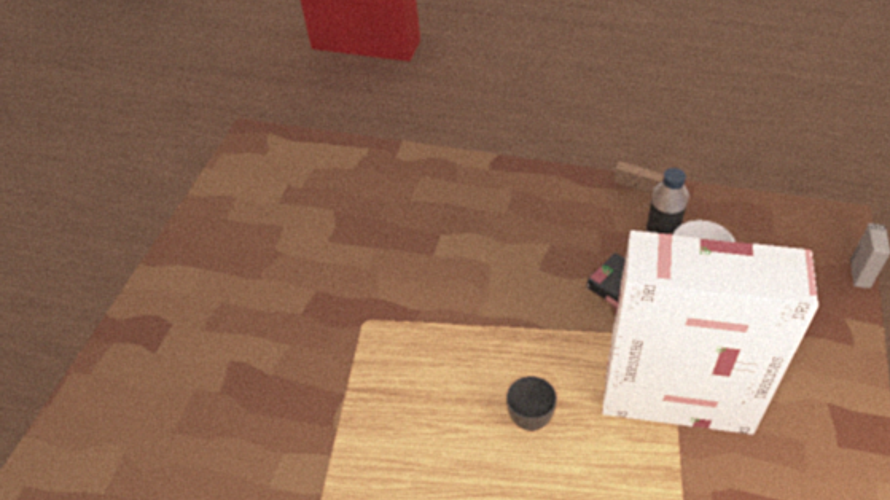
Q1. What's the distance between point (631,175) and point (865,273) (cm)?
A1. 36.9

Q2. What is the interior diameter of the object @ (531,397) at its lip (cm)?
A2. 5.9

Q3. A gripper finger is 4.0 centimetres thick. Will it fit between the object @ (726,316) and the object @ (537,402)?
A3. Yes.

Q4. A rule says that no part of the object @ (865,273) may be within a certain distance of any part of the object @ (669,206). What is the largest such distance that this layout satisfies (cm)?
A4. 24.9

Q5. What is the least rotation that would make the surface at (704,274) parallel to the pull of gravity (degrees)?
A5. 90

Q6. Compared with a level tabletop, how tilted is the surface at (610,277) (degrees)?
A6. 0

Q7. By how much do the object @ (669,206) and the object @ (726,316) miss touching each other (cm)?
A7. 22.6

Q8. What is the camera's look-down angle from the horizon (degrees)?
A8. 47

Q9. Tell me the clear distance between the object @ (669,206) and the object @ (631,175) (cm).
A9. 5.8

